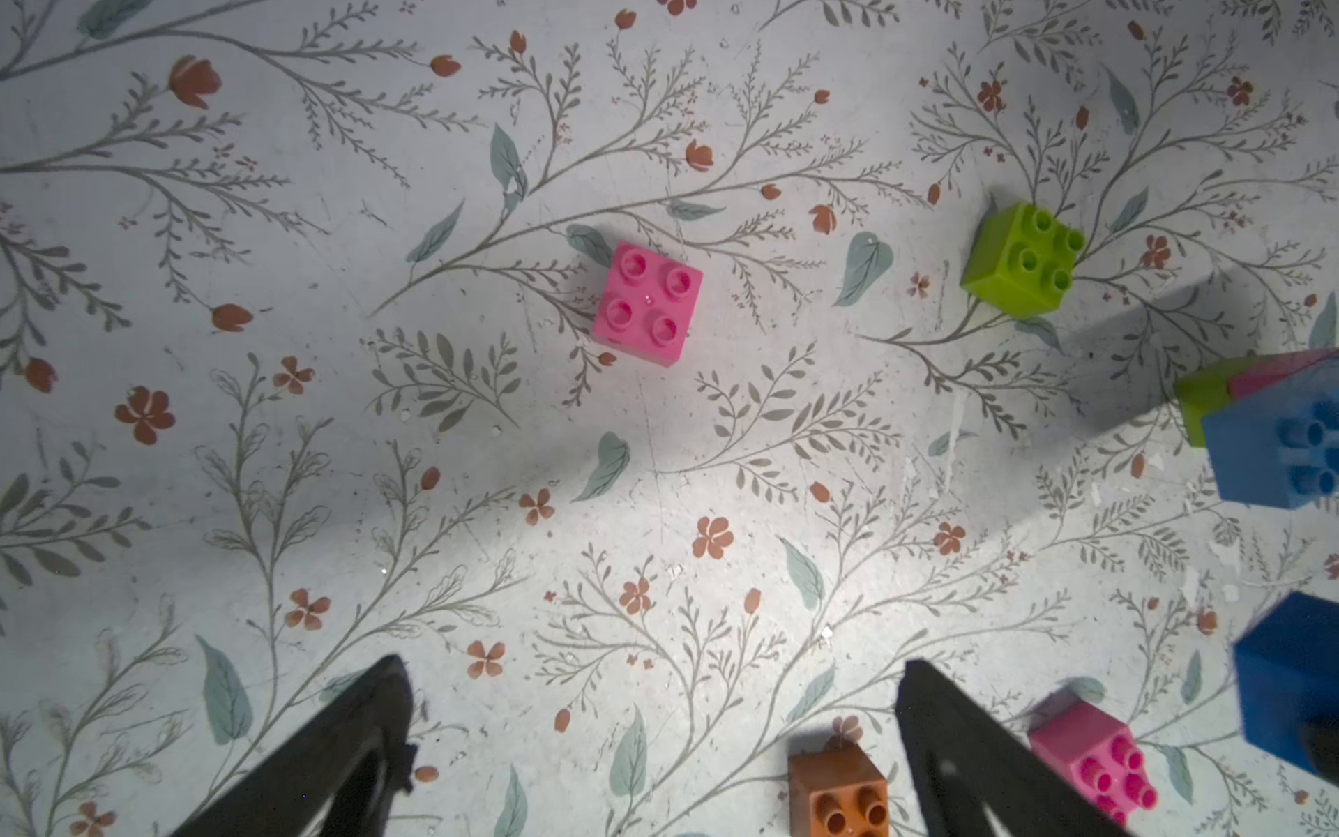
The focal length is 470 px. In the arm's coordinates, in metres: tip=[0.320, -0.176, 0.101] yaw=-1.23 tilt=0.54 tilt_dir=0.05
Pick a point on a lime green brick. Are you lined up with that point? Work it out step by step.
Lime green brick: pixel (1025, 251)
Where the gripper would land: (632, 571)
Error right in the picture ≈ 0.151 m
Error up in the picture ≈ 0.116 m
Picture right, in the arm's axes = (cos(yaw), sin(yaw)) = (cos(-1.23), sin(-1.23)) = (0.334, -0.942)
Picture up, in the arm's axes = (-sin(yaw), cos(yaw)) = (0.942, 0.334)
Move = error right × picture right + error up × picture up = 0.151 × (0.334, -0.942) + 0.116 × (0.942, 0.334) = (0.160, -0.103) m
Goal = tip + move = (0.320, -0.176) + (0.160, -0.103) = (0.480, -0.279) m
Distance to move = √(0.160² + (-0.103)²) = 0.190 m
Lined up (within 0.02 m)? 0.190 ≥ 0.02, so no
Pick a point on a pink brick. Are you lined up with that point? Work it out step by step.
Pink brick: pixel (648, 303)
Where the gripper would land: (632, 571)
Error right in the picture ≈ 0.004 m
Error up in the picture ≈ 0.091 m
Picture right, in the arm's axes = (cos(yaw), sin(yaw)) = (cos(-1.23), sin(-1.23)) = (0.334, -0.942)
Picture up, in the arm's axes = (-sin(yaw), cos(yaw)) = (0.942, 0.334)
Move = error right × picture right + error up × picture up = 0.004 × (0.334, -0.942) + 0.091 × (0.942, 0.334) = (0.087, 0.027) m
Goal = tip + move = (0.320, -0.176) + (0.087, 0.027) = (0.407, -0.149) m
Distance to move = √(0.087² + 0.027²) = 0.091 m
Lined up (within 0.02 m)? 0.091 ≥ 0.02, so no
